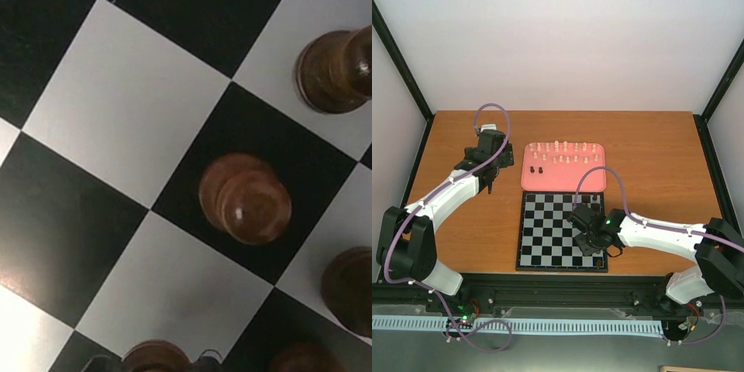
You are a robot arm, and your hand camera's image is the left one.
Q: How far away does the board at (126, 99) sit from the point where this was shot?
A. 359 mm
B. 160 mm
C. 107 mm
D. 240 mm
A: C
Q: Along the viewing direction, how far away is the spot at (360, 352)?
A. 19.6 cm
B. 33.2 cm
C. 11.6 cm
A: C
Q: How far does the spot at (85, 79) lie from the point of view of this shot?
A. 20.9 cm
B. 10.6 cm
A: B
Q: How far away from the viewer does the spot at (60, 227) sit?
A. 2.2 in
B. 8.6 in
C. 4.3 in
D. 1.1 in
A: C
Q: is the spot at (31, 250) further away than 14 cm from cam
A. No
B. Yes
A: A
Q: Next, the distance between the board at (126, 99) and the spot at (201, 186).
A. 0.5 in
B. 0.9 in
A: B
